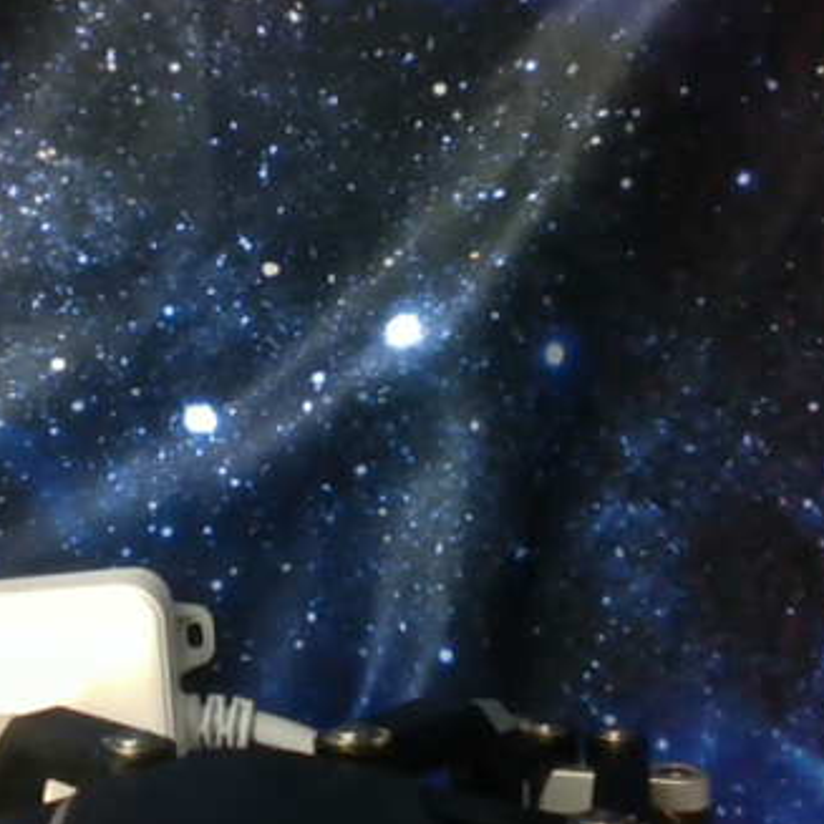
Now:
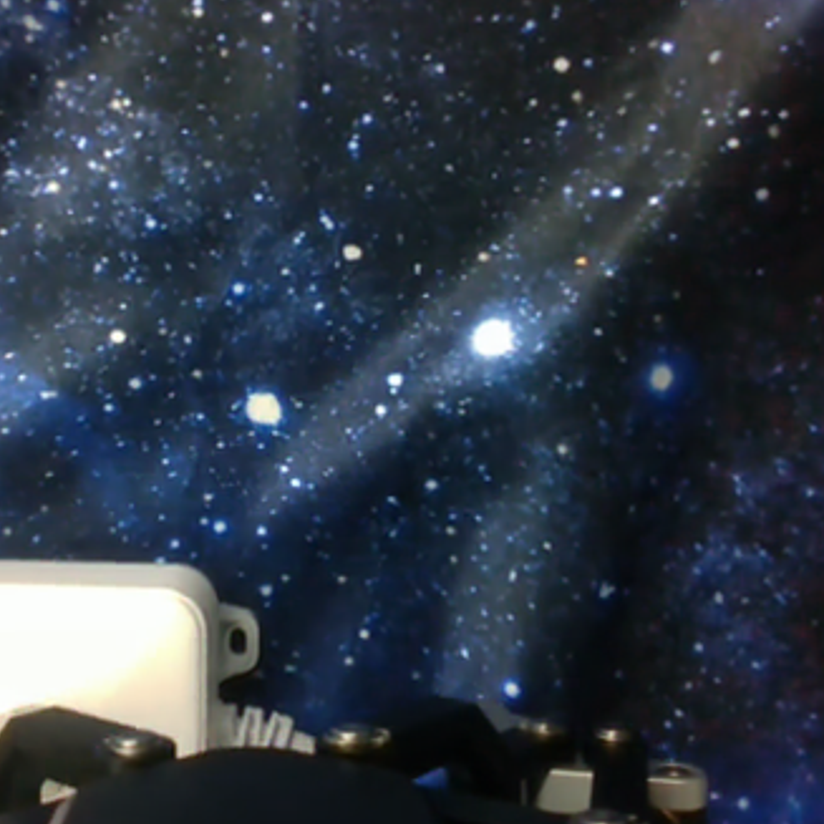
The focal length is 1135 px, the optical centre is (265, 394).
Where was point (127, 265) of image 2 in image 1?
[63, 299]
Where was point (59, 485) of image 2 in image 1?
[11, 508]
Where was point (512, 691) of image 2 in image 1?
[446, 657]
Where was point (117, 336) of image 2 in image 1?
[57, 364]
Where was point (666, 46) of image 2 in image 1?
[529, 65]
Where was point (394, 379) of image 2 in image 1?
[317, 377]
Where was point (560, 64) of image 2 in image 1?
[439, 88]
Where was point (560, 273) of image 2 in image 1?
[457, 268]
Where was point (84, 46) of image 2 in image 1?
[9, 104]
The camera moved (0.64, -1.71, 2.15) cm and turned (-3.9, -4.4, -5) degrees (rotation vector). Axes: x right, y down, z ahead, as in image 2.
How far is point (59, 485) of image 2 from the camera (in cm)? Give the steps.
Match in image 1: (11, 508)
Lens distortion: small
Without the rotation = (11, 508) rotated by (3.9, 4.4, 5) degrees = (96, 411)
Parallax in y = 411 - 485 = -74 px
Pixels from centre = 411 - 394 = 17 px
Depth = (focal length * move down - pixels from centre * move ahead) / parallax = (1135 * (-1.71) - 17 * 2.15) / (-74) = (-1940.85 - 36.55) / (-74) = -1977.4 / (-74) = 26.7 cm
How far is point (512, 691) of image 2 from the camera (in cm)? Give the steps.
Match in image 1: (446, 657)
Lens distortion: small
Without the rotation = (446, 657) rotated by (3.9, 4.4, 5) degrees = (513, 598)
Parallax in y = 598 - 691 = -93 px
Pixels from centre = 598 - 394 = 204 px
Depth = (focal length * move down - pixels from centre * move ahead) / parallax = (1135 * (-1.71) - 204 * 2.15) / (-93) = (-1940.85 - 438.6) / (-93) = -2379.45 / (-93) = 25.6 cm
